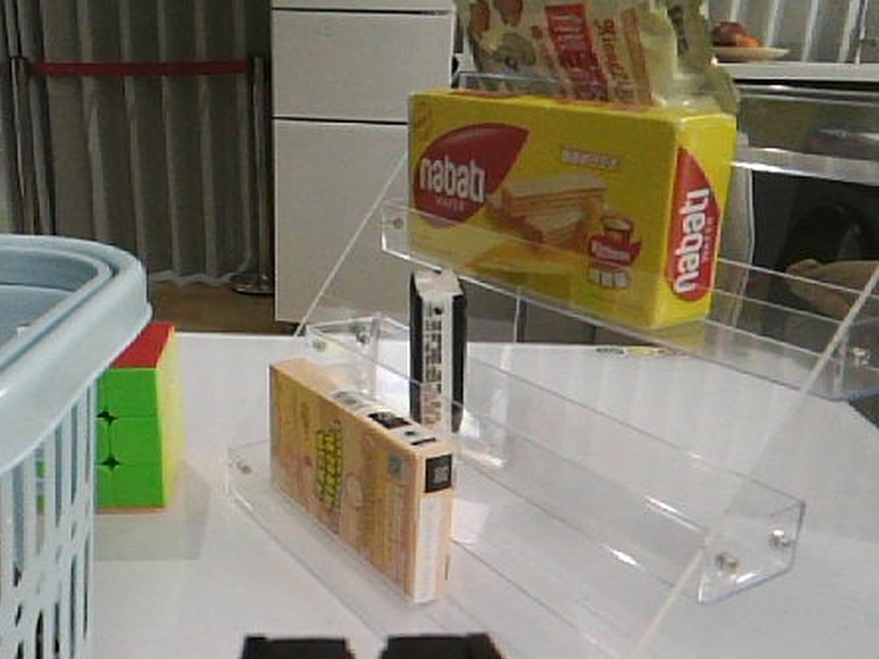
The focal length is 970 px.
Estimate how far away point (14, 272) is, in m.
0.39
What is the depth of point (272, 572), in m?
0.52
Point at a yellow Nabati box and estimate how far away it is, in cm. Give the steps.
Position in the image: (579, 202)
Endpoints: (557, 302), (574, 101)
Apparent size = sqrt((574 - 557)^2 + (302 - 101)^2) = 202 px
Physical size ≈ 9.3 cm
Distance = focal length * physical size / apparent size = 970 * 9.3 / 202 = 44.7 cm
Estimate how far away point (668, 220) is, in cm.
41.9
